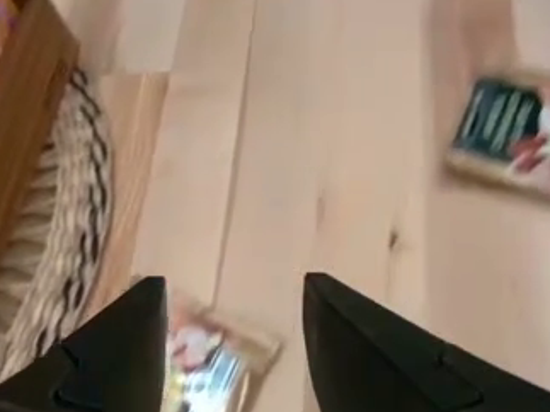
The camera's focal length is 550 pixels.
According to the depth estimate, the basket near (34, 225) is 27 centimeters from the camera.
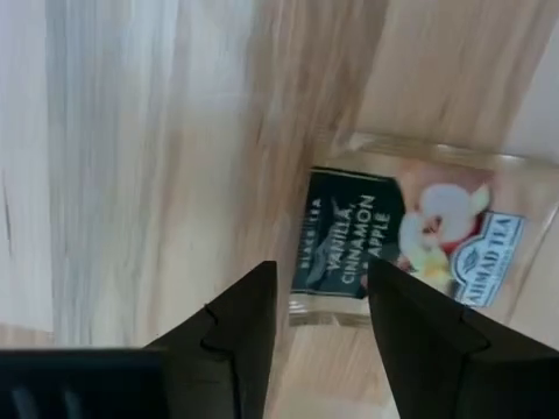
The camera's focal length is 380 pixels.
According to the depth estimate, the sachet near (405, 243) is 12 centimeters from the camera.
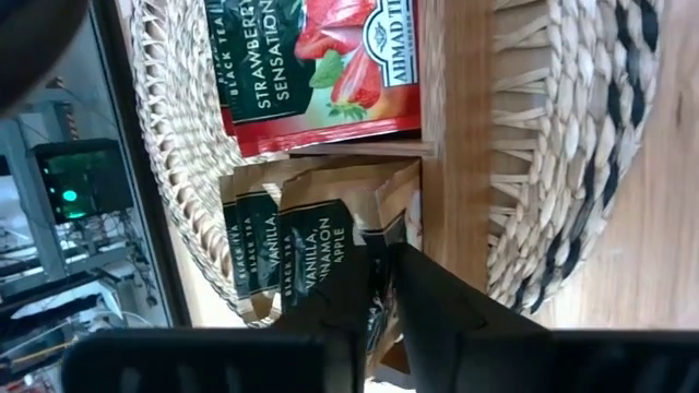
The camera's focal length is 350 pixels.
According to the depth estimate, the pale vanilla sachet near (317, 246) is 12 centimeters from the camera.
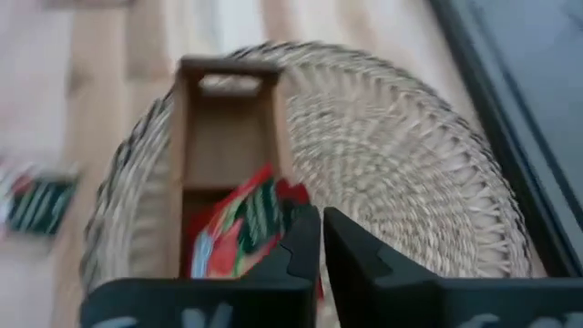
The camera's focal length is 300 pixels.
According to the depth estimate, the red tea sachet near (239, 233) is 16 centimeters from the camera.
